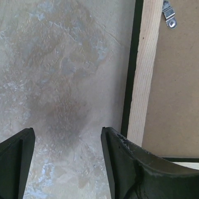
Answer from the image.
Given the gripper's current pointing direction, how far ahead of the fingertips is the metal clip at <169, 14> (centimeters)? Answer in a sentence.

The fingertips would come level with the metal clip at <169, 14> after a forward move of 7.6cm.

Operator check: the metal clip at <169, 14> left or right of TCP? Answer in a sentence.

Relative to the end effector, the metal clip at <169, 14> falls on the right.

